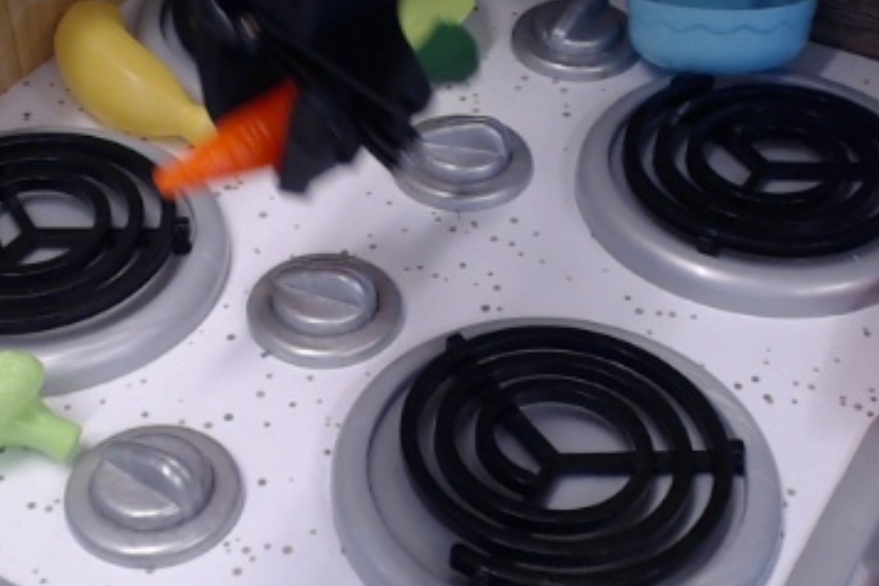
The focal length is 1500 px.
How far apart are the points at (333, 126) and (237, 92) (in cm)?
5.8
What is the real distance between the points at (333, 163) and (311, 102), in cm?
4.9
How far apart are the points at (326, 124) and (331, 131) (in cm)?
0.5
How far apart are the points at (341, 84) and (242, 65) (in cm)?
5.4
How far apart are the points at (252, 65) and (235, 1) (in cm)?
3.0
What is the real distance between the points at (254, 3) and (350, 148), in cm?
6.5
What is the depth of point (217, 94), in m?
0.465
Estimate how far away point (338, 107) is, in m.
0.423
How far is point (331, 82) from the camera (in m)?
0.425
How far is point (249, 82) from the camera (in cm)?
47.4
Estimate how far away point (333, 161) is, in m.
0.470
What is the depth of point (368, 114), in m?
0.428
